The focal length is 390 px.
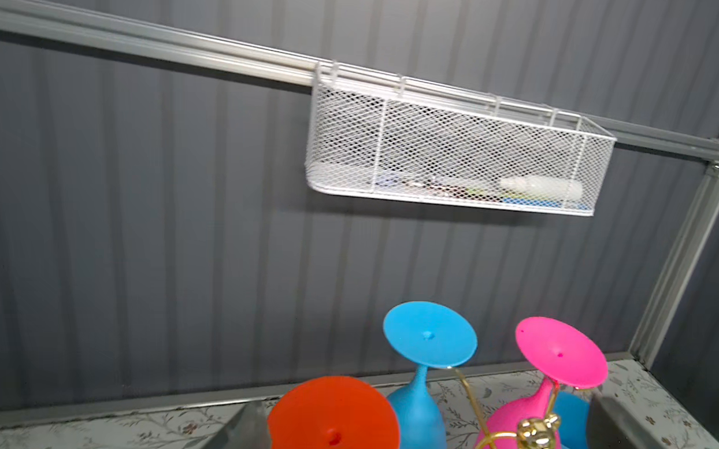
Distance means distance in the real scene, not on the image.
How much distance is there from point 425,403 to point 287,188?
0.330m

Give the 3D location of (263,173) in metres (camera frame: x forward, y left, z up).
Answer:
(0.542, 0.121, 0.065)

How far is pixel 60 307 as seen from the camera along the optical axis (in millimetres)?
579

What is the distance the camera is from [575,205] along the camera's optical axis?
1.591 ft

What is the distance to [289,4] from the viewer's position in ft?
1.520

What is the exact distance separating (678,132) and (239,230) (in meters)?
0.762

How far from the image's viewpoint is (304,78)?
480mm

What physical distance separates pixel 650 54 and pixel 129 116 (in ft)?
2.442

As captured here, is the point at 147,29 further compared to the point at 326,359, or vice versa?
the point at 326,359

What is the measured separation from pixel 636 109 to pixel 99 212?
2.617 feet

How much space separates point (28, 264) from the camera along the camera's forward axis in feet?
1.802

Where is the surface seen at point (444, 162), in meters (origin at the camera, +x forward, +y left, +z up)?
(0.440, -0.101, 0.069)

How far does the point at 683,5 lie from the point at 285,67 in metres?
0.616

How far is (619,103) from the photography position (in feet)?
1.881

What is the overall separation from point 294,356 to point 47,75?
1.519ft

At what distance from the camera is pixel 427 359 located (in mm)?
287

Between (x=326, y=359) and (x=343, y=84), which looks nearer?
(x=343, y=84)

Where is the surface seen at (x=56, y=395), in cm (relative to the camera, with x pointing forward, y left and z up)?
(63.1, 40.4, -21.5)

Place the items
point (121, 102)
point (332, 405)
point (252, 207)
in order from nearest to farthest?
1. point (332, 405)
2. point (121, 102)
3. point (252, 207)

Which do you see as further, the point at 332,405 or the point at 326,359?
the point at 326,359

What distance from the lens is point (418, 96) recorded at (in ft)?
1.665

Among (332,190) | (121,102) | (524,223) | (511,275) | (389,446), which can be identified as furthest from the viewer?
(511,275)

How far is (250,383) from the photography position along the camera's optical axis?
68.2cm
